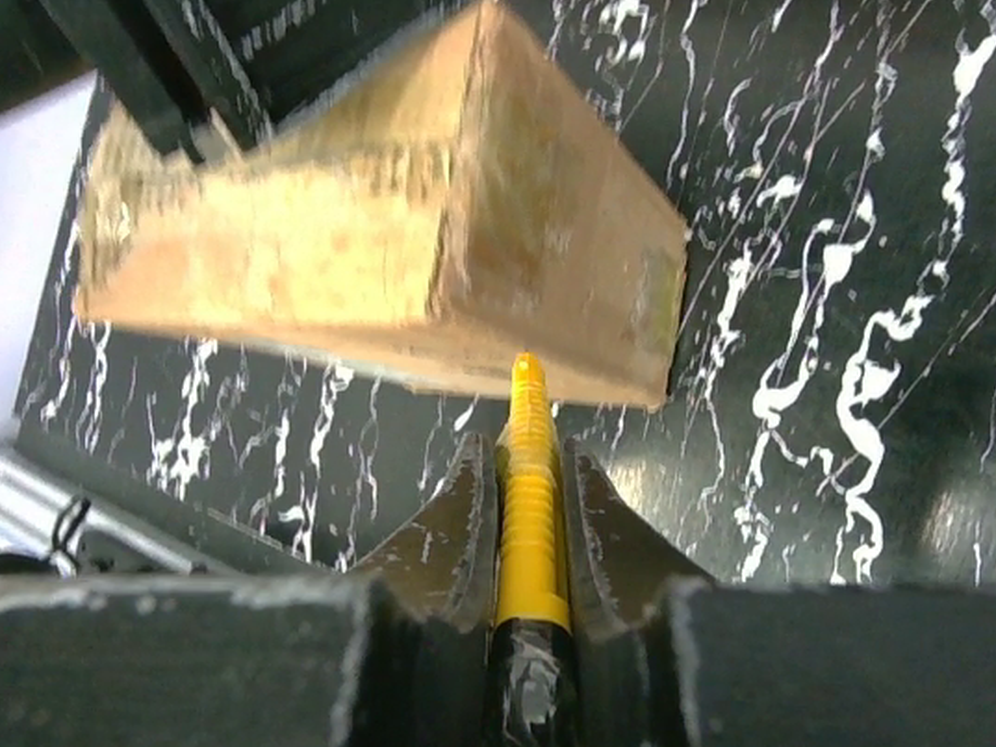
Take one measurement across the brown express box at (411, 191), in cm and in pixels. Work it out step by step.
Actual size ≈ 25.1 cm
Edge pixels: (90, 164), (676, 214)
Apparent size = √((676 - 90)² + (214 - 164)²) = 588 px
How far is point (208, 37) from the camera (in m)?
0.16
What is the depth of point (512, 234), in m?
0.22
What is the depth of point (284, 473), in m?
0.51
